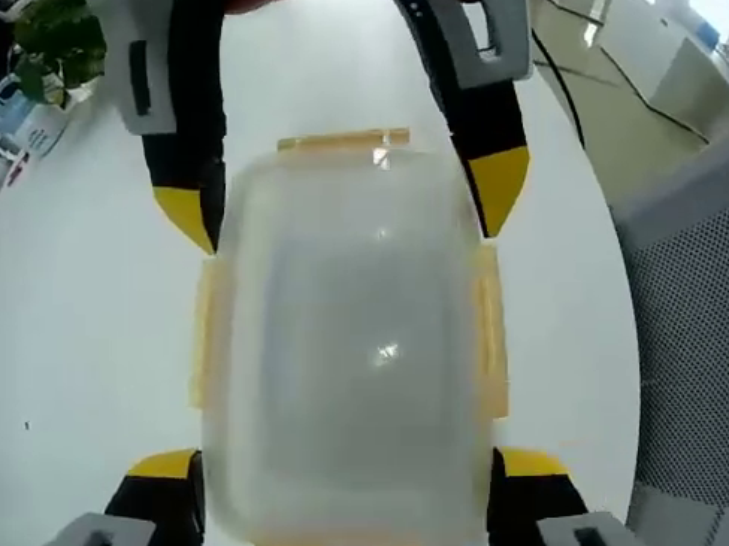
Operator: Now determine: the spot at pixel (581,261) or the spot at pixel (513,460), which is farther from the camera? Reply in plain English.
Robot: The spot at pixel (581,261) is further away.
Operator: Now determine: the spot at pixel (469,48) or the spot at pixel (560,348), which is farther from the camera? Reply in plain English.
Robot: The spot at pixel (560,348) is further away.
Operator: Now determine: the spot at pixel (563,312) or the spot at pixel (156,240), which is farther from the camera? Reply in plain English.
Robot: The spot at pixel (156,240) is further away.
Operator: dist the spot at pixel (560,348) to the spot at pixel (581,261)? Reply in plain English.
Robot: Close to 6.4 cm.
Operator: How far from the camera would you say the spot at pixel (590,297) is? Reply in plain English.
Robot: Roughly 17.2 cm.
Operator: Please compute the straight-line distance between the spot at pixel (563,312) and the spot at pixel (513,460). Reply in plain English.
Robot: Straight line: 12.6 cm.
